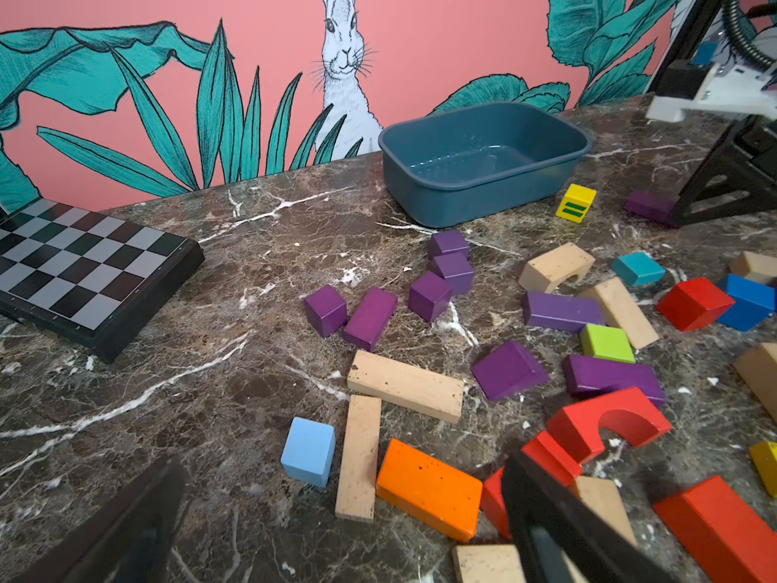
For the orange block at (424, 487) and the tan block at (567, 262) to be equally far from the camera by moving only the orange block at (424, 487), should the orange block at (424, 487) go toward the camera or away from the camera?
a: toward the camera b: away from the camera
b

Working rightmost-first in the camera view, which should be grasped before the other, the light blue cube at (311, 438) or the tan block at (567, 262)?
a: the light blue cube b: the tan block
b

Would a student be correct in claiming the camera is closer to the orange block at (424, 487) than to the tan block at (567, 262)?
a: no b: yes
b

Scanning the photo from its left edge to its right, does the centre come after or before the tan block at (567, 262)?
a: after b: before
b

